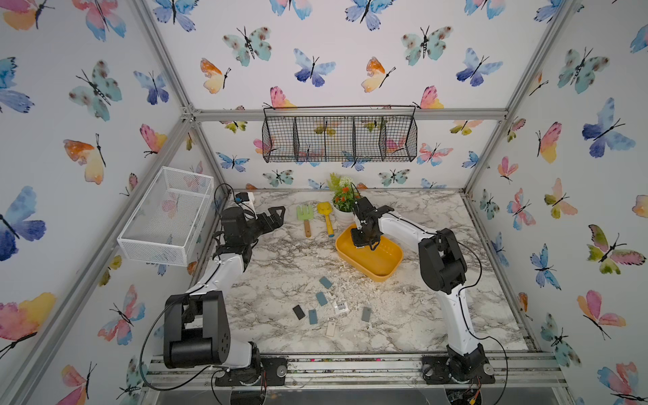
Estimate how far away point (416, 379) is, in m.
0.74
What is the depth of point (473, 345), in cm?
64.5
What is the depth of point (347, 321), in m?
0.85
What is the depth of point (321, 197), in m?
1.22
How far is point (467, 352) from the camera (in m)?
0.64
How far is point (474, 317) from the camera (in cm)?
86.0
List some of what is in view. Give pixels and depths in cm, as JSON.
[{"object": "dark grey eraser", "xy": [298, 312], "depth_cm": 86.8}, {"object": "aluminium base rail", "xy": [387, 370], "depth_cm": 76.7}, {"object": "yellow toy shovel", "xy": [325, 208], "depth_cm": 113.6}, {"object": "green garden fork wooden handle", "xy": [305, 214], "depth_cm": 114.6}]
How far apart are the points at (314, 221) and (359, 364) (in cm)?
56.9
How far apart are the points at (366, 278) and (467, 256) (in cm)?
42.0
